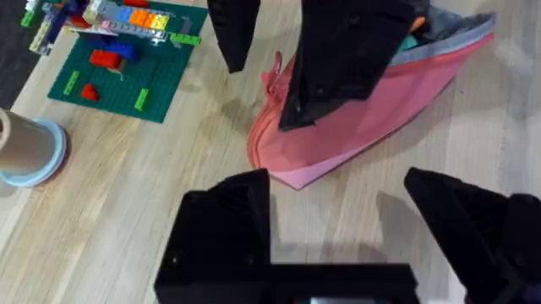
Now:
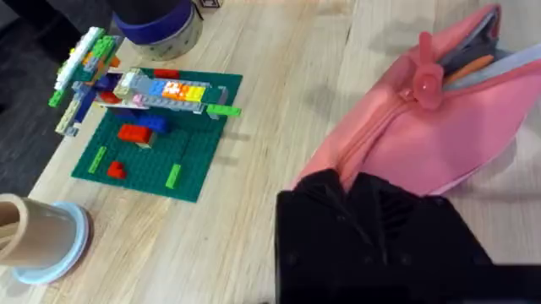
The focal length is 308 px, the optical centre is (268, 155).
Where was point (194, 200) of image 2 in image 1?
[161, 121]
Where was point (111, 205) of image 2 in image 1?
[86, 123]
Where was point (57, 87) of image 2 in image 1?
[27, 7]
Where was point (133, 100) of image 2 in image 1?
[102, 25]
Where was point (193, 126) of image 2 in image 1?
[161, 54]
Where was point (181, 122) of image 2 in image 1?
[149, 50]
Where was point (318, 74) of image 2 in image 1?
[278, 12]
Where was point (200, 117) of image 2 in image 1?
[166, 46]
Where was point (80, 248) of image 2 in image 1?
[59, 159]
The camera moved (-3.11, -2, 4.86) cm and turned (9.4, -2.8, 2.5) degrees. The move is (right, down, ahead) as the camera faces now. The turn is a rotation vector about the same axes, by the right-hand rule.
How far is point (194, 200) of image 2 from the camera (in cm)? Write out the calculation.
Same point in image 1: (161, 121)
Lens distortion: small
With the camera's turn undone = (161, 121) rotated by (-9.4, 2.8, -2.5) degrees = (178, 176)
Shift in y = 176 - 200 = -24 px
Pixels from centre = 176 - 155 = 21 px
Depth = (focal length * move down - pixels from centre * move ahead) / shift = (308 * (-2) - 21 * 4.86) / (-24) = (-616 - 102.06) / (-24) = -718.06 / (-24) = 29.9 cm
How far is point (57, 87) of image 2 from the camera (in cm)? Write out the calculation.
Same point in image 1: (27, 7)
Lens distortion: small
With the camera's turn undone = (27, 7) rotated by (-9.4, 2.8, -2.5) degrees = (59, 78)
Shift in y = 78 - 87 = -9 px, too small to triangulate
Estimated depth ≈ 27.9 cm
